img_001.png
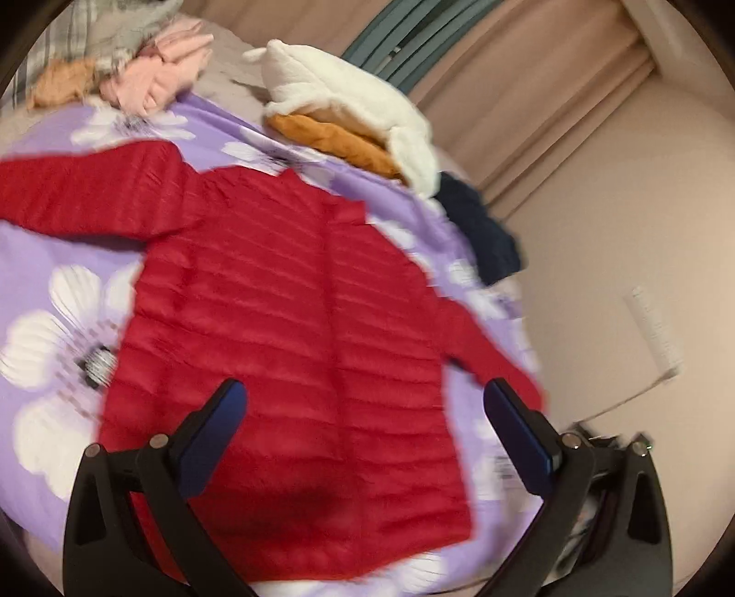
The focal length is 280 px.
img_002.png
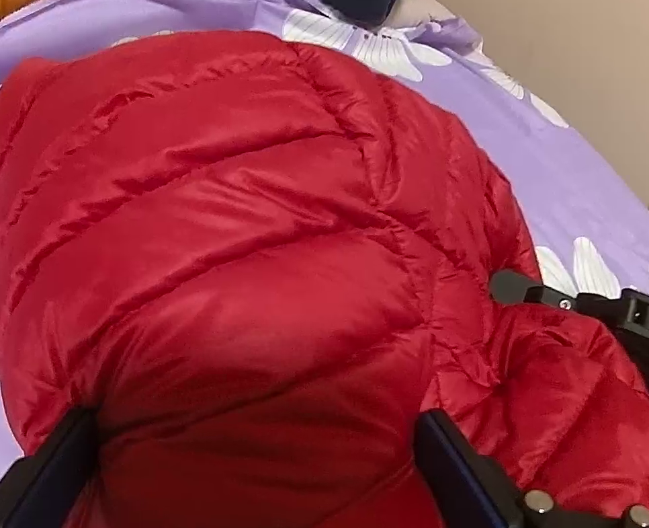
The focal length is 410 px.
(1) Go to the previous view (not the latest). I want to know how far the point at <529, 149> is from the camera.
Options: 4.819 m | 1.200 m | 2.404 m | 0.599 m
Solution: 1.200 m
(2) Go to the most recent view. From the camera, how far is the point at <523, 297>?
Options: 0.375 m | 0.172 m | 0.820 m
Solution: 0.172 m
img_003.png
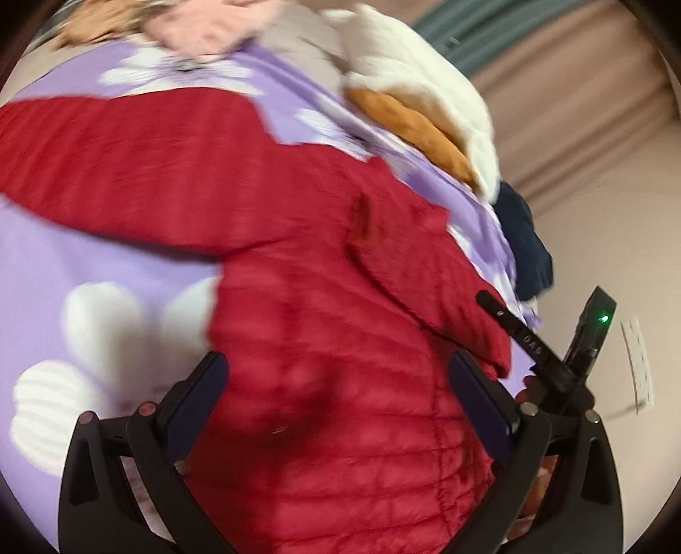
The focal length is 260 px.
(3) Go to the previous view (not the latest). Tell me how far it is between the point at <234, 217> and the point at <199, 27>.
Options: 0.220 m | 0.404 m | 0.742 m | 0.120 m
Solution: 0.404 m
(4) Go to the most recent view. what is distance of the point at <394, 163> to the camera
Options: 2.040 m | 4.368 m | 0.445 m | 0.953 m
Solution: 0.445 m
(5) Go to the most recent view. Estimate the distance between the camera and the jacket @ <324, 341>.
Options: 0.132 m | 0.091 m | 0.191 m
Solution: 0.191 m
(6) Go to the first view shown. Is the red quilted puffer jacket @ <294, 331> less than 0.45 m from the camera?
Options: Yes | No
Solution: Yes
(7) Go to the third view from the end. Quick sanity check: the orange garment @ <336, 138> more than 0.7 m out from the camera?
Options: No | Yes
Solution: No
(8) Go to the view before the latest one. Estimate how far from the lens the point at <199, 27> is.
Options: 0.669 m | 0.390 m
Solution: 0.390 m
